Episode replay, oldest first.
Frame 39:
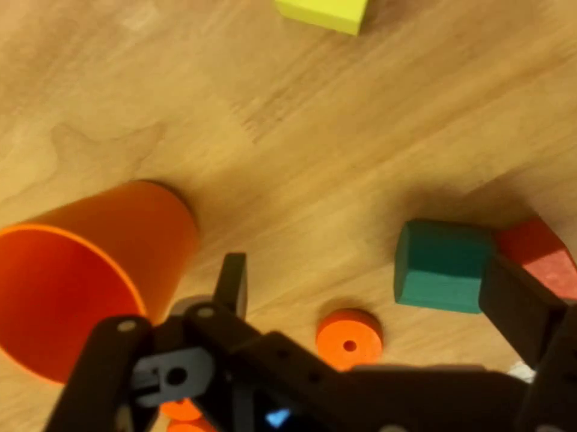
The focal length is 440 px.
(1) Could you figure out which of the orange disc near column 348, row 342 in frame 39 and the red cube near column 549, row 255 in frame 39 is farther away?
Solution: The orange disc
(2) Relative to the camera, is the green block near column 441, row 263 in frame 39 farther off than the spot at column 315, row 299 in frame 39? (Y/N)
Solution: N
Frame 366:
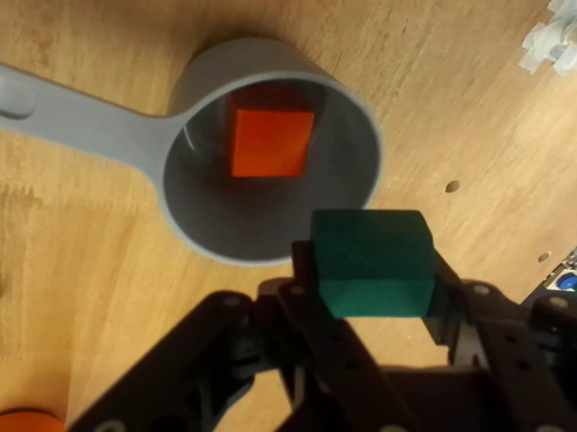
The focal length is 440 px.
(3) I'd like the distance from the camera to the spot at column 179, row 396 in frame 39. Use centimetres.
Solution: Around 11.5 centimetres
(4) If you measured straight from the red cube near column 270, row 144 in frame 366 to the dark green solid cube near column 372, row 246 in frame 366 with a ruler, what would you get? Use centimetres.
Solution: Around 6.4 centimetres
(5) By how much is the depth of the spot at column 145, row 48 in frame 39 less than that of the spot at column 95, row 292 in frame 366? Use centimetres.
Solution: 4.6 centimetres
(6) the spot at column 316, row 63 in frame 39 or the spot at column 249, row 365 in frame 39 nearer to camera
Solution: The spot at column 249, row 365 in frame 39
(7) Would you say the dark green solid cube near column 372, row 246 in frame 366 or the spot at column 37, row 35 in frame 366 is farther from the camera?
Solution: The spot at column 37, row 35 in frame 366
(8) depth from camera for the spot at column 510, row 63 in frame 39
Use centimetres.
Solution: Around 18.6 centimetres
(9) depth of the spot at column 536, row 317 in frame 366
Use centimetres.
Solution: Around 12.0 centimetres
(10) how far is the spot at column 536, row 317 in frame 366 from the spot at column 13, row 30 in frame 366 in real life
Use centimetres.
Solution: Around 20.0 centimetres
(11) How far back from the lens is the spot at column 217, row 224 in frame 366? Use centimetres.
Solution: Around 18.6 centimetres
